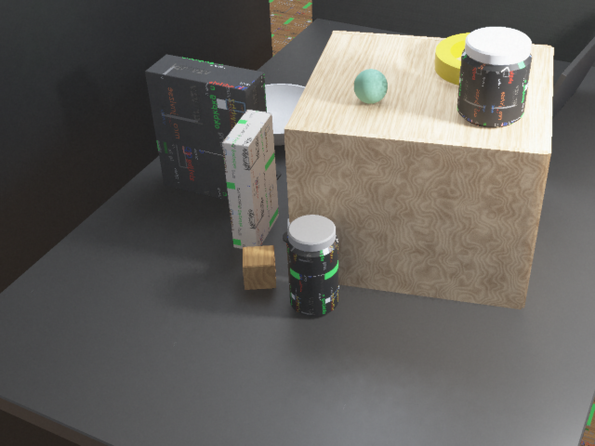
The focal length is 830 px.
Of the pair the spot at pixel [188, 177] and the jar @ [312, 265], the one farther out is the spot at pixel [188, 177].
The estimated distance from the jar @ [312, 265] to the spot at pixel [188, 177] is 363 millimetres.
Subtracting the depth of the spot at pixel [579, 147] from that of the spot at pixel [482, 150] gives -428 millimetres.
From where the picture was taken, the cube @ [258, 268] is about 1114 millimetres away.
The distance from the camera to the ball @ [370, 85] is 1018 millimetres.
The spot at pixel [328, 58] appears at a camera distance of 1153 millimetres.
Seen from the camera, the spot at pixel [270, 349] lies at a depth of 1048 millimetres.
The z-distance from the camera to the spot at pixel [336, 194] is 1048 millimetres.
